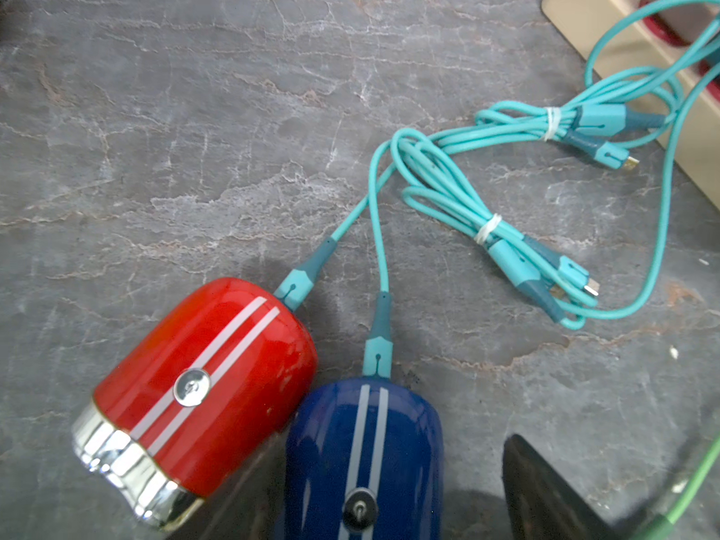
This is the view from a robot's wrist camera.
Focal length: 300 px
### On a slide of this picture viewed from its printed side, which way from the teal connector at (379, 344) is the glossy red shaver, left or right?
left

### In a horizontally flipped copy of this photo, is the glossy red shaver to the left or right of the teal connector?
right

